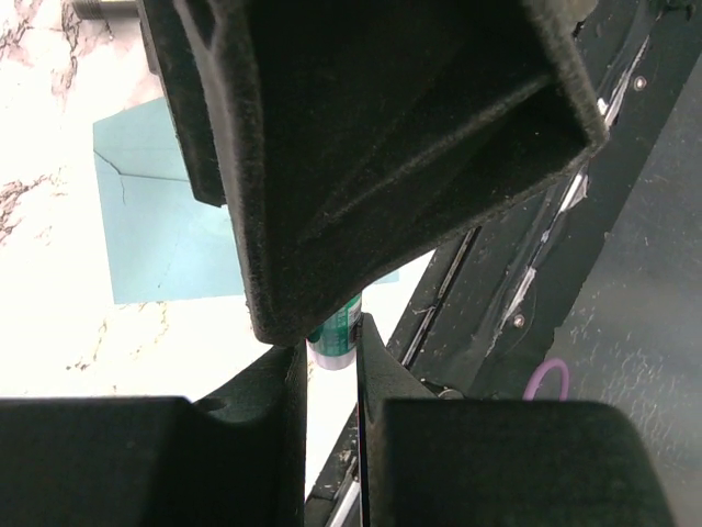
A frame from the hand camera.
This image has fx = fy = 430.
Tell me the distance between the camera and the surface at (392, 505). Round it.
3 cm
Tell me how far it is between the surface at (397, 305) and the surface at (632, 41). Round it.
31 cm
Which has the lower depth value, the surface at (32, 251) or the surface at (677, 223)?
the surface at (32, 251)
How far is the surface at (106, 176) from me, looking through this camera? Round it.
30 cm
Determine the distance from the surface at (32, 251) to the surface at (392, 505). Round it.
35 cm
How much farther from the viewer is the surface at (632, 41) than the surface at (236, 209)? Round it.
31 cm
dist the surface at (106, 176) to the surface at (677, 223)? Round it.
51 cm
